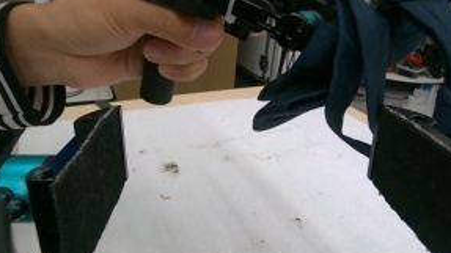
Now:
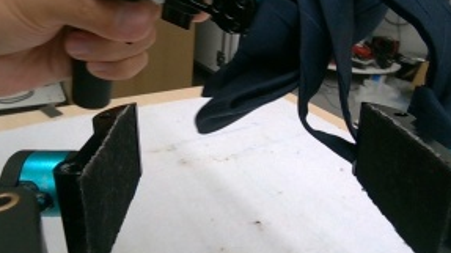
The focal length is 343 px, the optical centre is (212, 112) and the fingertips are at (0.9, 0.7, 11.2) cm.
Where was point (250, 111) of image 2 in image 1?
[299, 115]
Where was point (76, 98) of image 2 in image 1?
[143, 94]
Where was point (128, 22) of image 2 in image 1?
[202, 35]
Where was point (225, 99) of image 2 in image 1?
[282, 103]
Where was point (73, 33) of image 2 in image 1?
[149, 40]
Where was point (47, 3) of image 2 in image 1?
[137, 17]
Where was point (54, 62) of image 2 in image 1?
[129, 63]
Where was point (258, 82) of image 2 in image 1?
[309, 91]
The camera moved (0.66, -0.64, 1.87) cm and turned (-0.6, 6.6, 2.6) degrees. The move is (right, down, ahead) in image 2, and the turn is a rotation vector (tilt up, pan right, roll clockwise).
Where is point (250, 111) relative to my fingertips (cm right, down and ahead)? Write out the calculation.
In image 1: (299, 115)
Lens distortion: small
Without the rotation = (299, 115) rotated by (0.6, -6.6, -2.6) degrees = (258, 108)
Parallax in x = 258 - 250 = 8 px, too small to triangulate
Estimated depth ≈ 12.2 cm
Right of the camera = (x - centre x) * depth / focal length = (250 - 212) * 12.2 / 343 = 1.4 cm
Down from the camera = (y - centre y) * depth / focal length = (111 - 112) * 12.2 / 343 = 0.0 cm
From the fingertips = (right, down, depth) - fingertips = (1.4, 0.0, 12.2) - (0.9, 0.7, 11.2) = (0.5, -0.7, 1.0) cm
Would the fingertips close on that exact spot? maybe
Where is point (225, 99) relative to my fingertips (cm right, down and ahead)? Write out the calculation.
In image 1: (282, 103)
Lens distortion: small
Without the rotation = (282, 103) rotated by (0.6, -6.6, -2.6) degrees = (241, 97)
Parallax in x = 241 - 225 = 16 px
Pixels from centre = 241 - 212 = 29 px
Depth = (focal length * move right - pixels from centre * move ahead) / parallax = (343 * 0.66 - 29 * 1.87) / 16 = (226.38 - 54.23) / 16 = 172.15 / 16 = 10.8 cm
Right of the camera = (x - centre x) * depth / focal length = (225 - 212) * 10.8 / 343 = 0.4 cm
Down from the camera = (y - centre y) * depth / focal length = (99 - 112) * 10.8 / 343 = -0.4 cm
From the fingertips = (right, down, depth) - fingertips = (0.4, -0.4, 10.8) - (0.9, 0.7, 11.2) = (-0.5, -1.1, -0.4) cm
Would the fingertips close on that exact spot? maybe
